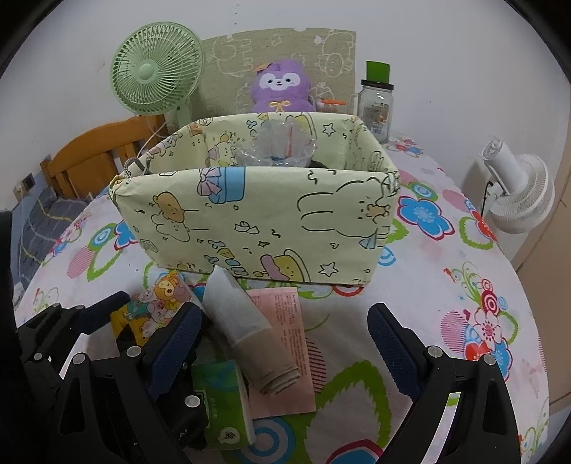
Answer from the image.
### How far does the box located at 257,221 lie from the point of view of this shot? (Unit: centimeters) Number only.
12.5

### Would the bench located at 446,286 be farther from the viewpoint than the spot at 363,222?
yes

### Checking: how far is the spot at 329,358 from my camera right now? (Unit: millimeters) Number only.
129

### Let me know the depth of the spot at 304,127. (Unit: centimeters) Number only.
21.3

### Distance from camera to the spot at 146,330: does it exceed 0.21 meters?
no

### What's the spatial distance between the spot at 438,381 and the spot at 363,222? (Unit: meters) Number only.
0.090

